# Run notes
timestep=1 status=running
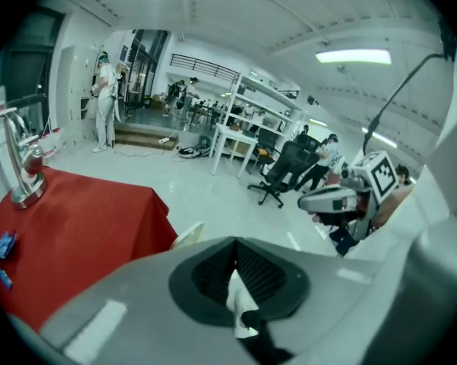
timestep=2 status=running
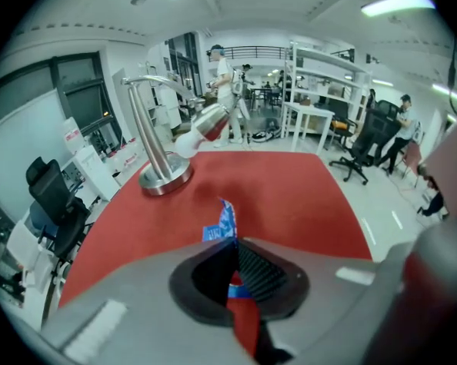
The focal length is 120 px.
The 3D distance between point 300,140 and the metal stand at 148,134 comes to two hundred seventy-three centimetres.
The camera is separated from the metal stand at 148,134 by twenty-one centimetres.
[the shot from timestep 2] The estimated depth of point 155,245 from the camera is seventeen centimetres.
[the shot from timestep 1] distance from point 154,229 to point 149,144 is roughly two hundred forty-three centimetres
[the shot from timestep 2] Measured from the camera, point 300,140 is two hundred seventeen centimetres away.
